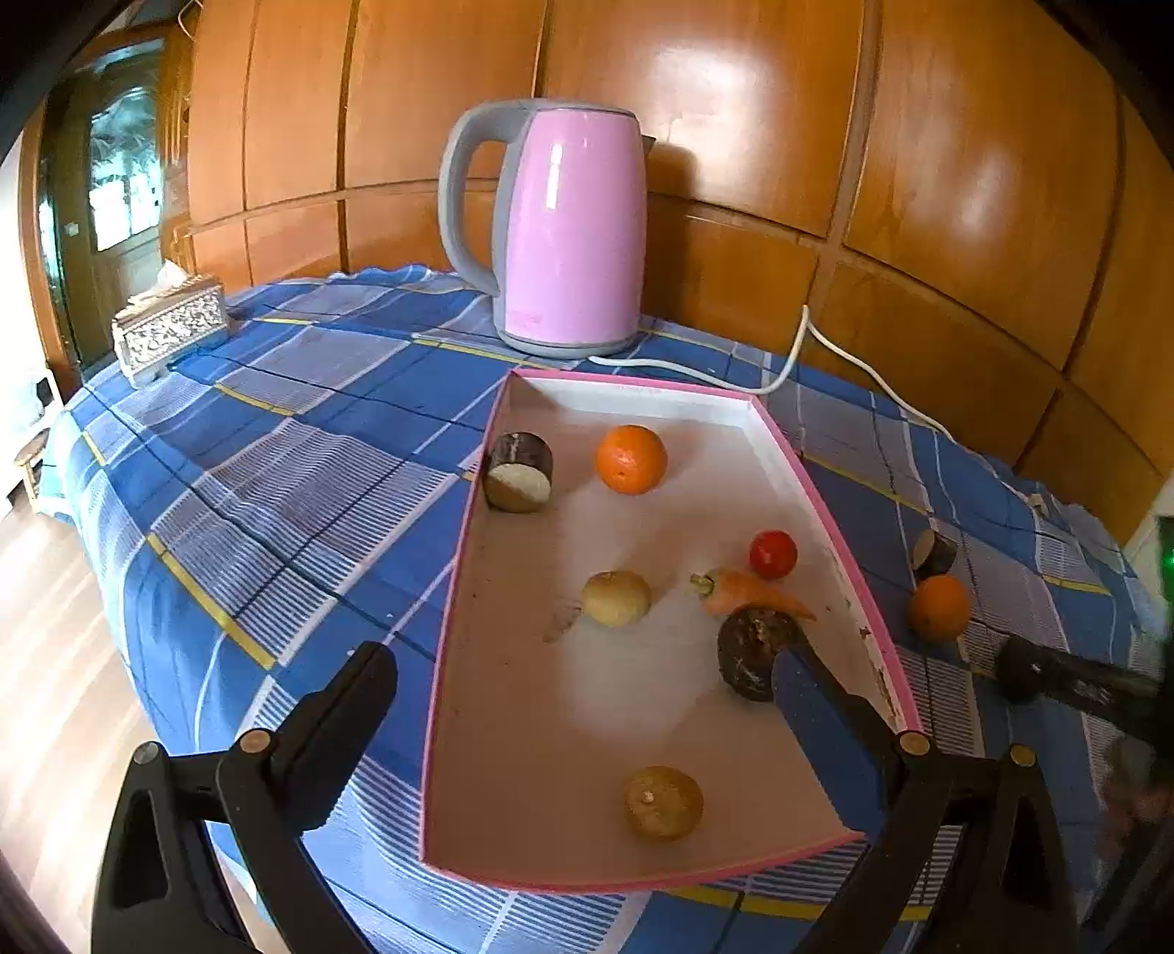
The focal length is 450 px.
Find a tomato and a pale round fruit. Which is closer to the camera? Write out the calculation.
Tomato: pixel (772, 551), depth ≈ 20.8 cm
Pale round fruit: pixel (613, 597), depth ≈ 18.0 cm
Compare the depths: 18.0 < 20.8
Answer: pale round fruit
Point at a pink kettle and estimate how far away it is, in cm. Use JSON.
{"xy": [564, 282], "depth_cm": 34.6}
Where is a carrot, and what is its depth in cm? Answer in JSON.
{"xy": [723, 591], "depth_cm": 19.0}
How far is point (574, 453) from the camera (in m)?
0.280
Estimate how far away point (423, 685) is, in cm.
16.1
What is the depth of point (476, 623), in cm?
18.5
